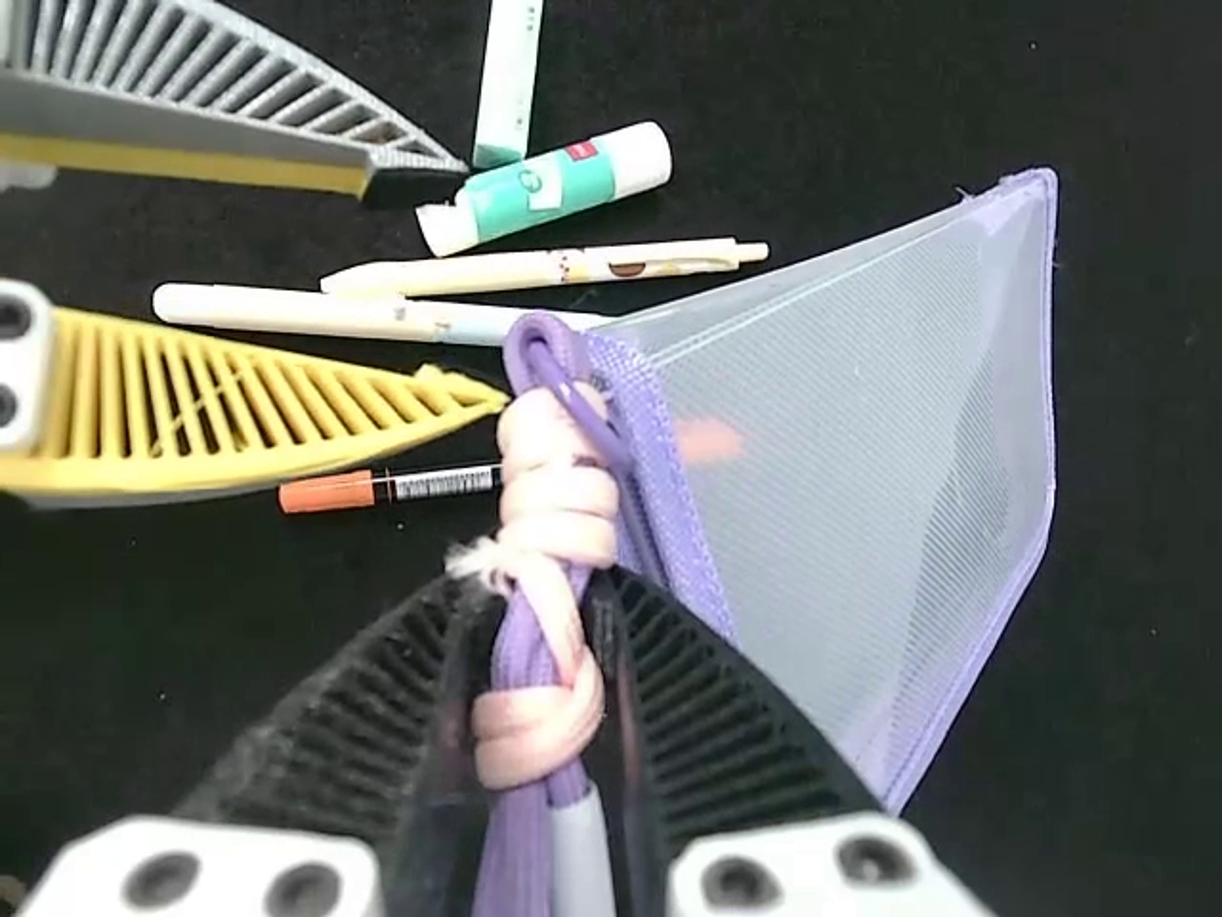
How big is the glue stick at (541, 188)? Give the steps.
True size ≈ 8.3 cm
Edges: (420, 228), (669, 147)
Apparent size = √((669 − 420)² + (228 − 147)²) = 262 px
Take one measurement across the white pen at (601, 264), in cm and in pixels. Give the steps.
True size ≈ 14.4 cm
Edges: (321, 285), (769, 253)
Apparent size = √((769 − 321)² + (285 − 253)²) = 449 px
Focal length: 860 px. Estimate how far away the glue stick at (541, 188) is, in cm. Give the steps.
Depth = focal length × true size ÷ apparent size = 860 × 8.3 ÷ 262 = 27.2 cm
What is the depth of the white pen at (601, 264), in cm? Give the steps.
Depth = focal length × true size ÷ apparent size = 860 × 14.4 ÷ 449 = 27.6 cm
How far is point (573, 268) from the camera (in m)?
0.27
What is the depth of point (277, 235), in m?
0.26
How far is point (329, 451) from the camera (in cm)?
11.7
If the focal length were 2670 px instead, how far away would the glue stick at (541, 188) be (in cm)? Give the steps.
Depth = focal length × true size ÷ apparent size = 2670 × 8.3 ÷ 262 = 84.6 cm
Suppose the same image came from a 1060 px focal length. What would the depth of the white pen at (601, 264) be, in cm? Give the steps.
Depth = focal length × true size ÷ apparent size = 1060 × 14.4 ÷ 449 = 34.0 cm
